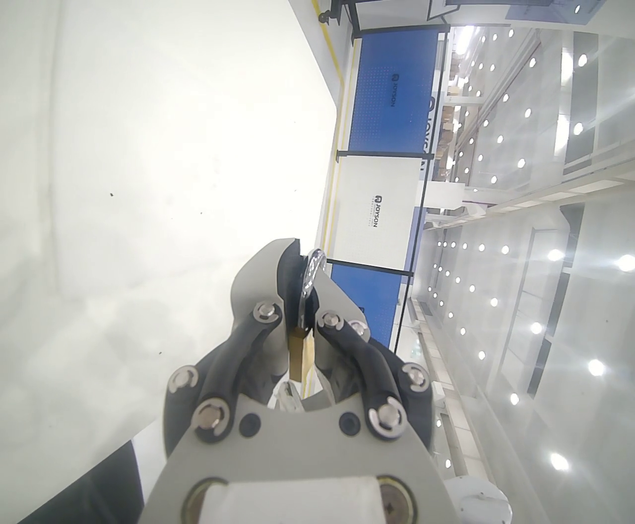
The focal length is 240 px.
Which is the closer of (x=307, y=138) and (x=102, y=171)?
(x=102, y=171)

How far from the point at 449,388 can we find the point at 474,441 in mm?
1347

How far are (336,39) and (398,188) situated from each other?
169.7 cm

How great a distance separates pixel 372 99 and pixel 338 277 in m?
2.269

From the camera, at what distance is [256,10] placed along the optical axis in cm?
28.2

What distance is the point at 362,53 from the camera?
278.8 centimetres

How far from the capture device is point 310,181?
602 millimetres

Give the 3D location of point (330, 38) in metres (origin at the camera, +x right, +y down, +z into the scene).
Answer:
(0.216, -2.169, 2.189)

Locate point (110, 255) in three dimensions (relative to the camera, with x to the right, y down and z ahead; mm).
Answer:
(-163, -6, 189)

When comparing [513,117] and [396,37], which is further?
[513,117]

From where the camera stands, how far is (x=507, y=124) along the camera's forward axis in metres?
4.714

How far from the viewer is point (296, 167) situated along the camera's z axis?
0.502m

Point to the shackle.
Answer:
(313, 264)

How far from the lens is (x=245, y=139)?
0.319 metres

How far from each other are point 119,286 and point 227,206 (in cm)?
15.8

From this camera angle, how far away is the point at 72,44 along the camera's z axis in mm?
131

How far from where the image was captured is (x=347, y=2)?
82.40 inches

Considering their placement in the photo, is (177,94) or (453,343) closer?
(177,94)
